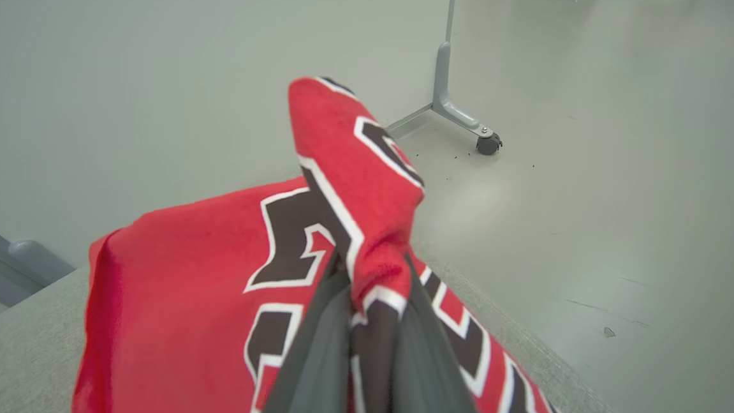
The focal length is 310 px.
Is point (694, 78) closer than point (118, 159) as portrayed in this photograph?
No

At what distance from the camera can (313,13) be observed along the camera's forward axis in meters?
0.565

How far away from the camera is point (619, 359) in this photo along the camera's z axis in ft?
1.642

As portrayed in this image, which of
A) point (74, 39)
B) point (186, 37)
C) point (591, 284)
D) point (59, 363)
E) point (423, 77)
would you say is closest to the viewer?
point (59, 363)

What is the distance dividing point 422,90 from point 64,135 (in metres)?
0.775

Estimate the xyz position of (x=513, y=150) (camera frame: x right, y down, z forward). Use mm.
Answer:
(376, -143, 824)

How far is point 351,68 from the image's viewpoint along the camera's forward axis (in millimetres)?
685

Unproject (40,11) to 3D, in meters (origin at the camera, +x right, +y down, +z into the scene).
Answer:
(-0.398, -0.239, 0.344)

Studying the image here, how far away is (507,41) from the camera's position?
1.189 metres

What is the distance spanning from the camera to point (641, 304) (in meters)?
0.553

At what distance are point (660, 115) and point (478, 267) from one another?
0.733 m

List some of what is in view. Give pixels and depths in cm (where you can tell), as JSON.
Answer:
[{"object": "grey wheeled stand leg", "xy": [442, 88], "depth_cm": 89.8}, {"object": "garment", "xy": [192, 281]}]

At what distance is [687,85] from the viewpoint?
3.049ft

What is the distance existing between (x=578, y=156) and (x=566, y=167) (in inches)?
2.27

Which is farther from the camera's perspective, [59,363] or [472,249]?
[472,249]

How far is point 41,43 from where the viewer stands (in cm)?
36.0

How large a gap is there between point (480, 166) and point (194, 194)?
2.151 feet

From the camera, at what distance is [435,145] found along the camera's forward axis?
2.823 ft
